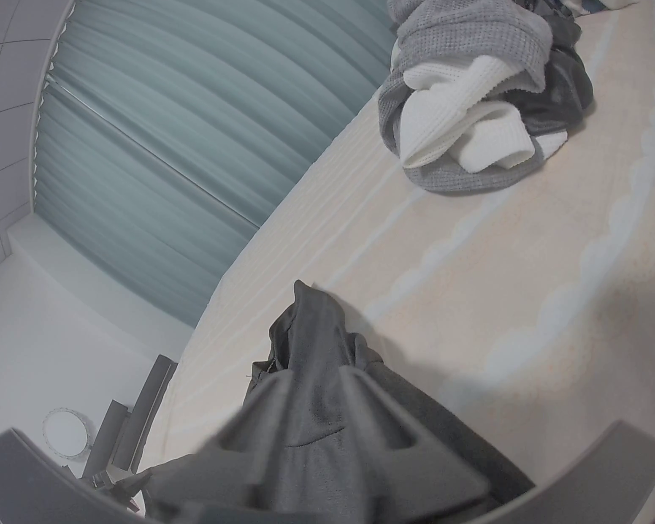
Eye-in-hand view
1. Which one is more distant from the lens: the spot at pixel <380, 280> or the spot at pixel <299, 66>?
the spot at pixel <299, 66>
2. What is the distance between the camera and the spot at pixel <340, 63> (centimeters)? Roughly is fine.
around 95 cm
3. Which is the far one, the spot at pixel <441, 240> or the spot at pixel <120, 221>?
the spot at pixel <120, 221>
4. Could you estimate how far the spot at pixel <464, 190> is from the camera (centimeters)? Roughly is fine.
around 15 cm
5. How far is the spot at pixel <438, 220> from me, looking through this camera (centimeters)? Roughly is fine.
around 16 cm
